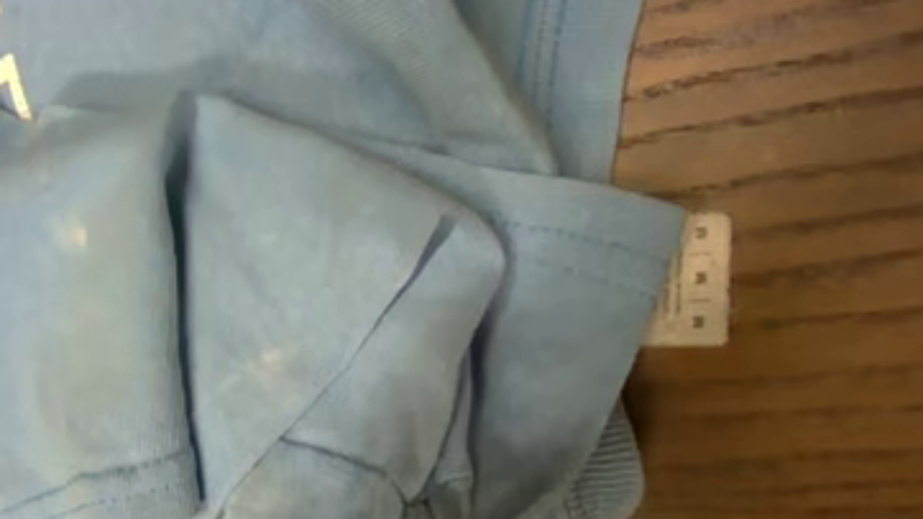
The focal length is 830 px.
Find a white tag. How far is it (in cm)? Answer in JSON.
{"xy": [694, 302], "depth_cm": 16.6}
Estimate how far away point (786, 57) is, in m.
0.154
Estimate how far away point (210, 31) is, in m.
0.187
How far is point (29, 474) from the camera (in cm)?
18.0
